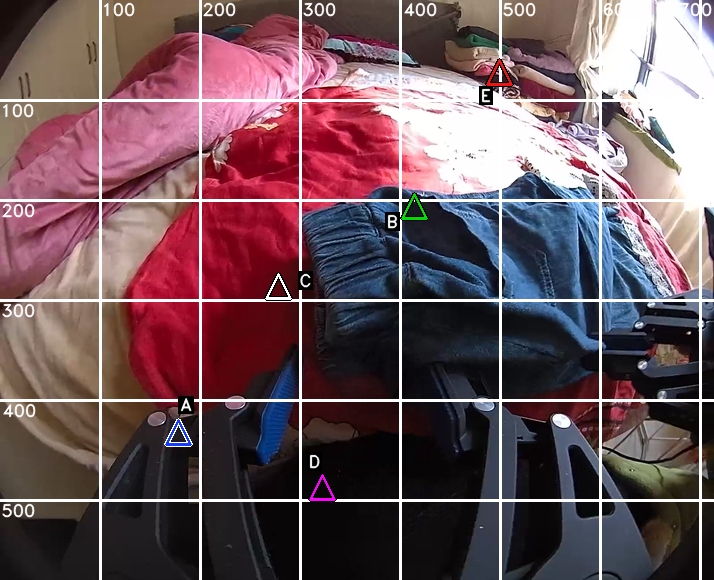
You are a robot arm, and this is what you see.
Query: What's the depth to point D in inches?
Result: 4.7 inches
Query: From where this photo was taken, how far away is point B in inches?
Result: 6.6 inches
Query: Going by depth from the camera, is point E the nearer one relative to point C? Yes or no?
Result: no
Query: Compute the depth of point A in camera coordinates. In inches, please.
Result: 2.4 inches
